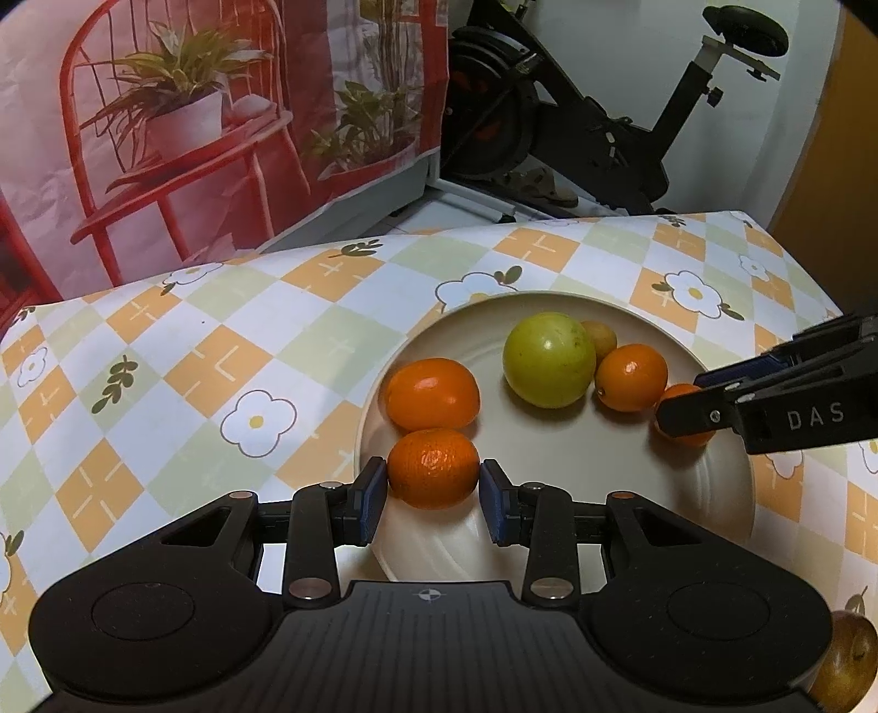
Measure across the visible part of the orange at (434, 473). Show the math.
Actual size ~ 3.0 cm
Edges: (429, 429), (438, 508)
Apparent size = sqrt((438 - 429)**2 + (508 - 429)**2) = 80 px
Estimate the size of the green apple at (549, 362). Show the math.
Actual size ~ 4.6 cm
Edges: (549, 312), (549, 408)
Apparent size = 408 - 312 = 96 px
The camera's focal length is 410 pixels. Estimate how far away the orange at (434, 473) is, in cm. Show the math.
Depth = focal length * actual size / apparent size = 410 * 3.0 / 80 = 15.4 cm
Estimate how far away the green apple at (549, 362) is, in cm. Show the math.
Depth = focal length * actual size / apparent size = 410 * 4.6 / 96 = 19.6 cm
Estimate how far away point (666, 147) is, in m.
0.790
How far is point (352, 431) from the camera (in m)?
0.203
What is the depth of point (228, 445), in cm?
19.5
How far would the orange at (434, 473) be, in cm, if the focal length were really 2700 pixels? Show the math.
Depth = focal length * actual size / apparent size = 2700 * 3.0 / 80 = 101.2 cm
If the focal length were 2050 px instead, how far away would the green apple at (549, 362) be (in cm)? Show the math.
Depth = focal length * actual size / apparent size = 2050 * 4.6 / 96 = 98.2 cm
